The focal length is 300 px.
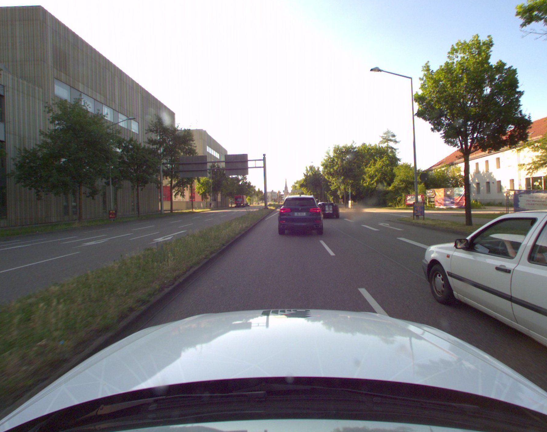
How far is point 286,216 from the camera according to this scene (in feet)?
39.6

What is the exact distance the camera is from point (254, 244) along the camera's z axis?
10552 millimetres

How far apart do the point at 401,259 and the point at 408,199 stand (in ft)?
125

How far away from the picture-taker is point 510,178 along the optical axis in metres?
40.9

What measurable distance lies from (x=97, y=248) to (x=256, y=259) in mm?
6549

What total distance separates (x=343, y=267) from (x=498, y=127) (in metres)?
11.1

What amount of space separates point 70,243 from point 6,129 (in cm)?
2134

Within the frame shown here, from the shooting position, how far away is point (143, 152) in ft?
116

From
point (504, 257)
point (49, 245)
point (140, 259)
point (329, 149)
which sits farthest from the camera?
point (329, 149)

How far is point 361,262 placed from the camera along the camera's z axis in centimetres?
717

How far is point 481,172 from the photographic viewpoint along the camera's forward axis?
48.5m

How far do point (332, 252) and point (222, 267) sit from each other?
319 centimetres

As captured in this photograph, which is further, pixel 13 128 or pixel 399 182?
pixel 399 182

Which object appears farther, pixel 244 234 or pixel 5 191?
pixel 5 191

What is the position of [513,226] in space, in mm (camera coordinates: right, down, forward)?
(2565, 107, 3095)

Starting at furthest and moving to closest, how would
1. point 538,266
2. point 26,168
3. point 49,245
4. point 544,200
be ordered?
point 26,168, point 544,200, point 49,245, point 538,266

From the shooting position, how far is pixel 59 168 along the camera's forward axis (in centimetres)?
2289

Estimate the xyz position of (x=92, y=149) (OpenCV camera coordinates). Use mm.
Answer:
(-14263, -5264, 23605)

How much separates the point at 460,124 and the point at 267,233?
9934 mm

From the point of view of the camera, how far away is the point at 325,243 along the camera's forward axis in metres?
10.3

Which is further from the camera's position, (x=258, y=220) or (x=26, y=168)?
(x=26, y=168)

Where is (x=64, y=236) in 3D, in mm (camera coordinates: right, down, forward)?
(-11613, 1110, 16946)

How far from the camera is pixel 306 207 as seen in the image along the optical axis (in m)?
11.9
